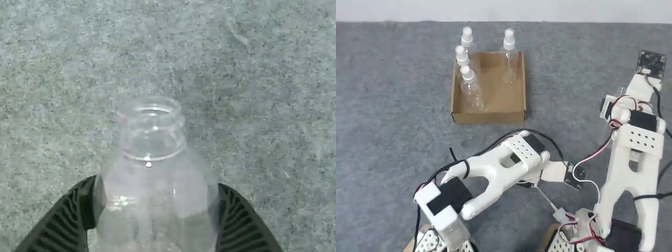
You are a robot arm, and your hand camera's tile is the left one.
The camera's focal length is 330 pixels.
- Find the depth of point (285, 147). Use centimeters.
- 24.8 cm.
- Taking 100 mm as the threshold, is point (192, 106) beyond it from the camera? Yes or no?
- yes
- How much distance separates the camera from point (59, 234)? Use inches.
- It's 4.1 in away.
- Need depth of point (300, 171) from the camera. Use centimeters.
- 24.4 cm, roughly.
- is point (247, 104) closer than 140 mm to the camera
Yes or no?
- no
